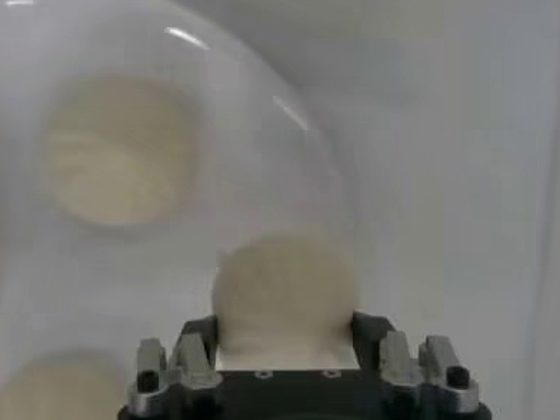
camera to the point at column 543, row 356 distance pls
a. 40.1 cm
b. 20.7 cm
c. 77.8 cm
a
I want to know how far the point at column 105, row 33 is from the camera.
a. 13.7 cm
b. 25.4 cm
b
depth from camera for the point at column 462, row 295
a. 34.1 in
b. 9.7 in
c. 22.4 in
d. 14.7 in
d
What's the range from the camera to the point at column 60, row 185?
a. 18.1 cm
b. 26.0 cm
b
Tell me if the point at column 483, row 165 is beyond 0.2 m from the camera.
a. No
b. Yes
b
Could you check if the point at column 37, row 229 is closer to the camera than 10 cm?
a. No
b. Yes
a
